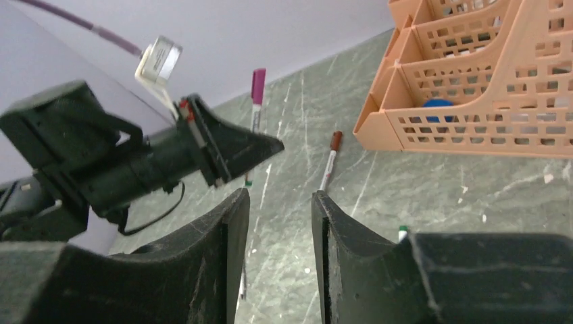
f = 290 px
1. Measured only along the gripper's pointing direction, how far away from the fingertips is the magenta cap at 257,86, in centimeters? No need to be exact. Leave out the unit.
20
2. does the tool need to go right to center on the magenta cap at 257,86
no
